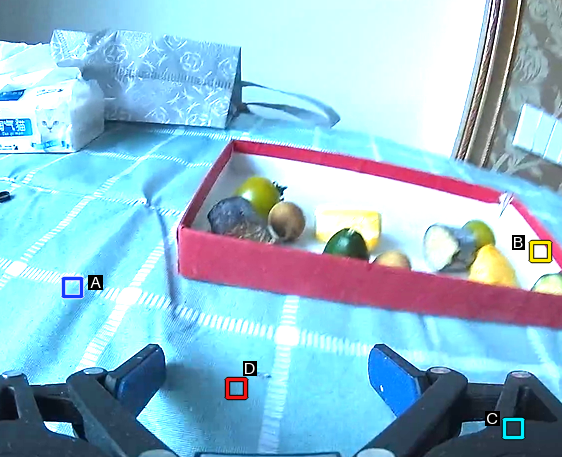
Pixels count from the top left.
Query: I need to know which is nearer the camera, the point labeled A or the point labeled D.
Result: the point labeled D
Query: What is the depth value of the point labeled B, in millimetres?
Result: 301 millimeters
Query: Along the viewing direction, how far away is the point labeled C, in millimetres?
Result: 59 millimeters
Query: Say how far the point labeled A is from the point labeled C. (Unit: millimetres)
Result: 215 millimeters
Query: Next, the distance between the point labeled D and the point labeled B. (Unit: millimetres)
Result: 316 millimeters
